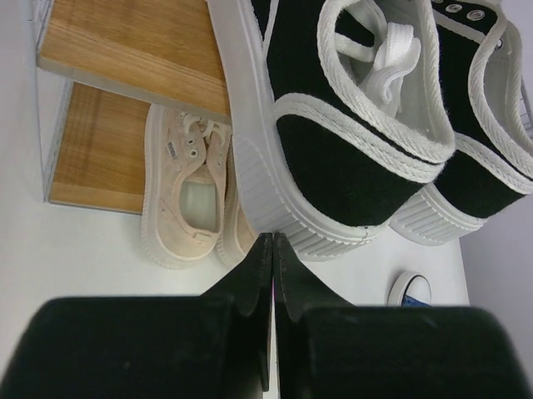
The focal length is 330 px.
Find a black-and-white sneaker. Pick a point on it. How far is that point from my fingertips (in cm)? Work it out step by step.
Where the fingertips would meet: pixel (272, 241), depth ≈ 14.9 cm
Black-and-white sneaker: pixel (322, 72), depth ≈ 11.8 cm
Forward = object depth − fingertip depth = 11.8 − 14.9 = -3.1 cm
Right of the fingertips ≈ 1.8 cm
Down from the fingertips ≈ -6.6 cm
Distance = √(forward² + right² + down²) = √((-3.1)² + 1.8² + (-6.6)²) = 7.5 cm
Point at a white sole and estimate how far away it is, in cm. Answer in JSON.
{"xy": [428, 220], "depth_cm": 18.7}
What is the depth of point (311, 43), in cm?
12.1
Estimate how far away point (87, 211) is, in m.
0.351
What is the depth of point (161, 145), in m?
0.351
